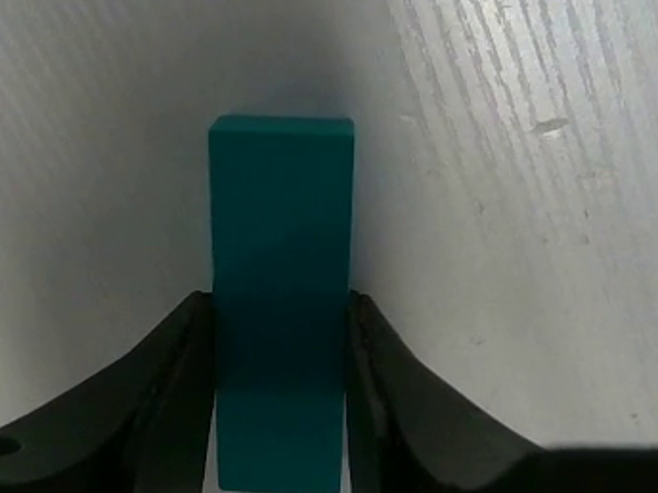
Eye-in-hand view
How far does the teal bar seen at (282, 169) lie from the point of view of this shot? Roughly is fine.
About 13 centimeters from the camera.
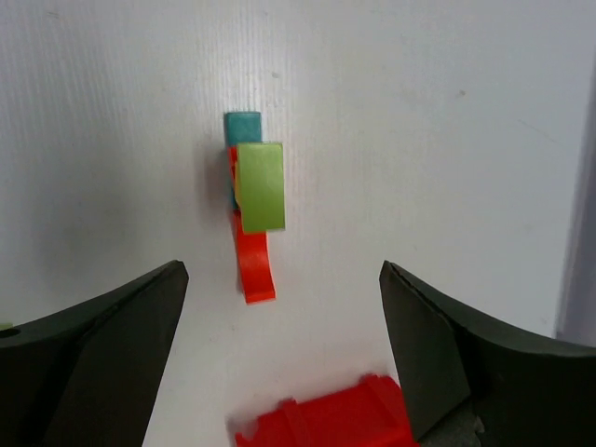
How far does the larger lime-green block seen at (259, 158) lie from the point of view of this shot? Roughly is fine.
About 20 centimeters from the camera.
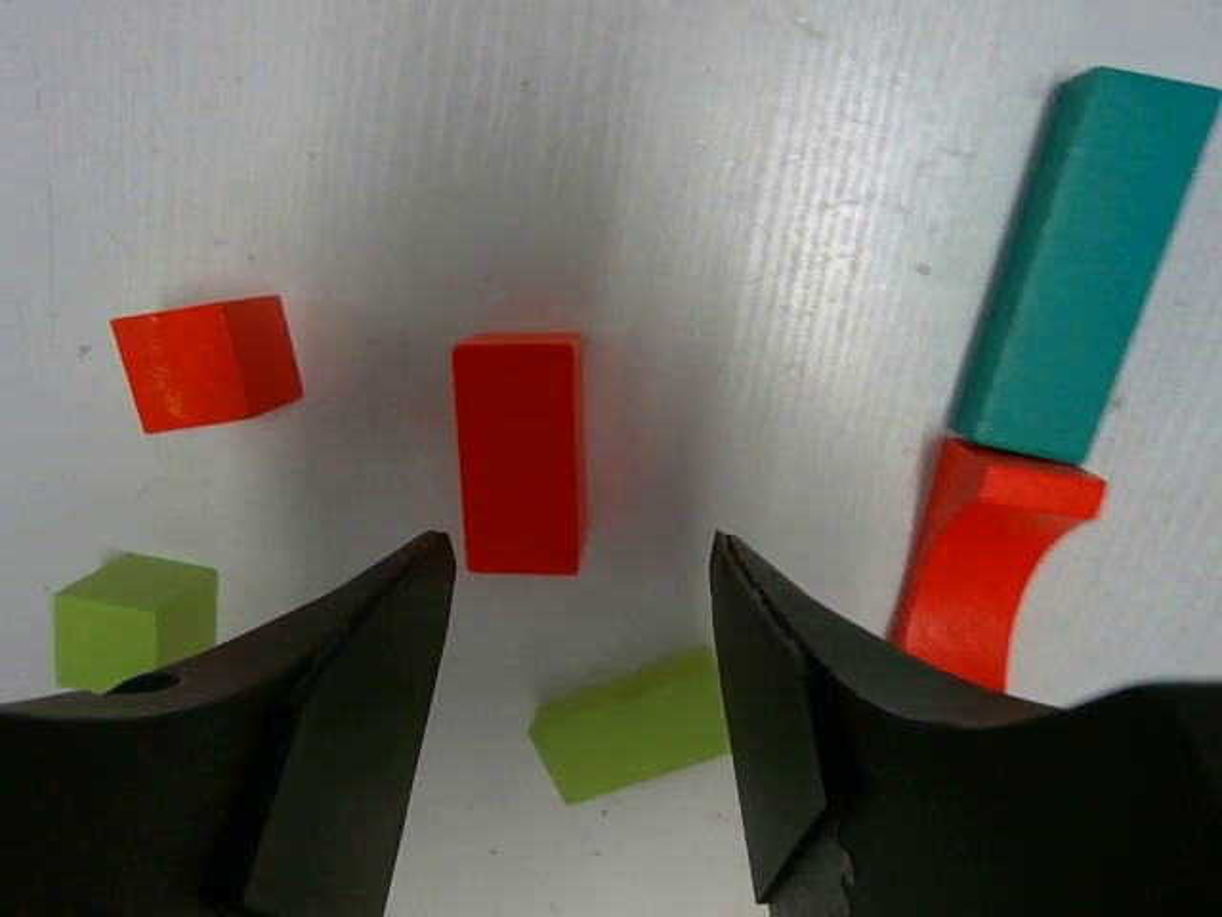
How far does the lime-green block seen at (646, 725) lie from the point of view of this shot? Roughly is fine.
About 19 centimeters from the camera.
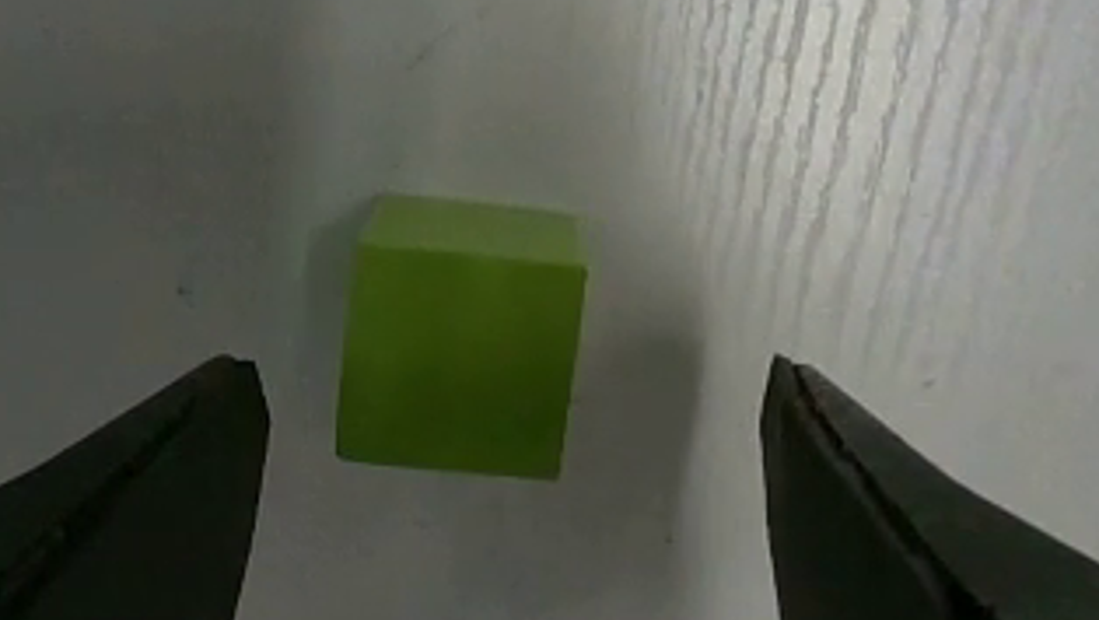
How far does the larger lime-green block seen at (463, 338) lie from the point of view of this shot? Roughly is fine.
About 15 centimeters from the camera.
